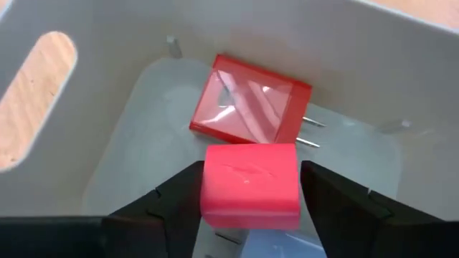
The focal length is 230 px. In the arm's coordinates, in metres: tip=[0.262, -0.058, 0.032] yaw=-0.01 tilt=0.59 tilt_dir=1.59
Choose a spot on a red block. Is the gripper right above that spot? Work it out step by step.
Red block: at (250, 185)
Spot straight below the gripper: (253, 169)
Error right in the picture ≈ -0.003 m
Error up in the picture ≈ -0.008 m
Picture right, in the arm's axes = (cos(yaw), sin(yaw)) = (cos(-0.01), sin(-0.01)) = (1.000, -0.010)
Picture up, in the arm's axes = (-sin(yaw), cos(yaw)) = (0.010, 1.000)
Move = error right * picture right + error up * picture up = -0.003 * (1.000, -0.010) + (-0.008) * (0.010, 1.000) = (-0.003, -0.008) m
Target = tip + move = (0.262, -0.058) + (-0.003, -0.008) = (0.259, -0.066) m
Length of the move = sqrt((-0.003)^2 + (-0.008)^2) = 0.009 m
Lined up (within 0.02 m)? 0.009 < 0.02, so yes
